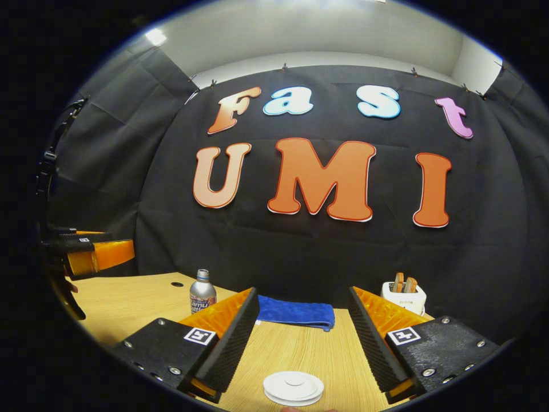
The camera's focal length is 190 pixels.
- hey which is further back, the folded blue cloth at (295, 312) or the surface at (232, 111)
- The surface at (232, 111).
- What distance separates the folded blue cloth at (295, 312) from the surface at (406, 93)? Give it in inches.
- 46.5 inches.
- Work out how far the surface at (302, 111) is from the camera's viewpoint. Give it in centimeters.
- 69.2 centimeters.
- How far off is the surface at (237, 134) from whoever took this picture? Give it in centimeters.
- 76.6 centimeters.
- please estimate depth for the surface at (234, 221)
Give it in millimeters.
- 691 millimeters.
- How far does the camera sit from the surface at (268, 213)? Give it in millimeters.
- 648 millimeters.
